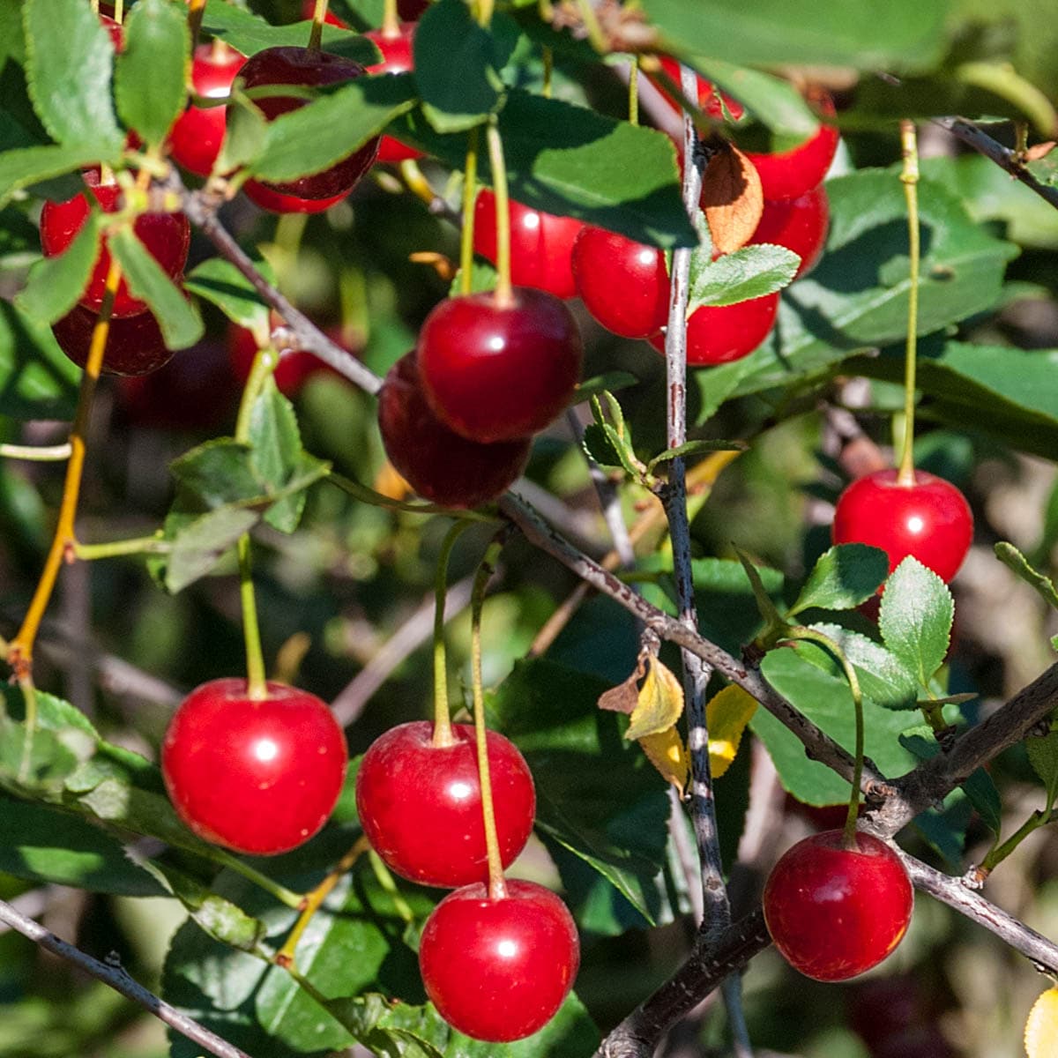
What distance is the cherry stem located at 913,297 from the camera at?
25.4 centimetres

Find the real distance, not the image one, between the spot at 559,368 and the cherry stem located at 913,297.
8.6 centimetres

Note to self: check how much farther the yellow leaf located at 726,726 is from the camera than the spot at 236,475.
5.2 centimetres

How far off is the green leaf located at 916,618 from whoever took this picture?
21.8 centimetres

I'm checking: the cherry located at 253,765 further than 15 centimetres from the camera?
yes

